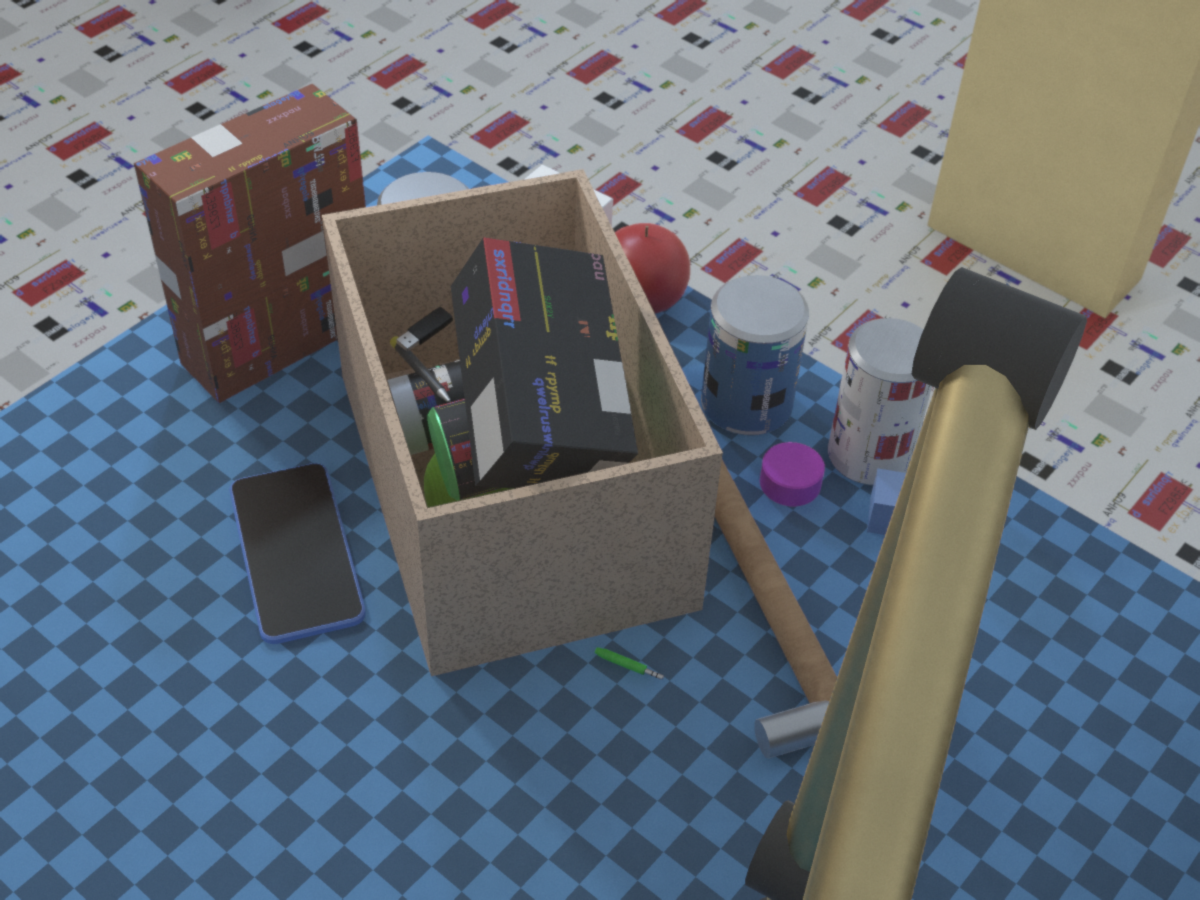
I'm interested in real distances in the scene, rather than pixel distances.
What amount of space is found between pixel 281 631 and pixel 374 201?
0.479 m

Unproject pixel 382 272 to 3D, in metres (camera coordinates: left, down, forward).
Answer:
(0.165, -0.135, 1.220)

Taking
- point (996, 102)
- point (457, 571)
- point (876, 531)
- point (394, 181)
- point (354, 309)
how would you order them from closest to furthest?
point (457, 571) → point (354, 309) → point (876, 531) → point (394, 181) → point (996, 102)

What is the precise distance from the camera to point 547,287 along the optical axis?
1067 mm

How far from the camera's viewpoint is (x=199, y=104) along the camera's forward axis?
9.678ft

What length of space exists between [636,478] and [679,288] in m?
0.343

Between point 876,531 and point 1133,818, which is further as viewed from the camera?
point 876,531

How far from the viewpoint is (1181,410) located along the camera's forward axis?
2.502 m

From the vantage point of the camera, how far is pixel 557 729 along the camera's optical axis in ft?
3.562

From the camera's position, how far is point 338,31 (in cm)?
311.8

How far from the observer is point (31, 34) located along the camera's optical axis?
10.109 ft

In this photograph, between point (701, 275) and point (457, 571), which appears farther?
point (701, 275)

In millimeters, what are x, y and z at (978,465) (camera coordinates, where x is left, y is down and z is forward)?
(-153, 6, 651)

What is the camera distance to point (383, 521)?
1201mm

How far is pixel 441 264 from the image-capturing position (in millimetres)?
1232

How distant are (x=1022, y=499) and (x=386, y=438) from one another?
0.499 metres

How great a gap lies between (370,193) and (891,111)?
69.37 inches
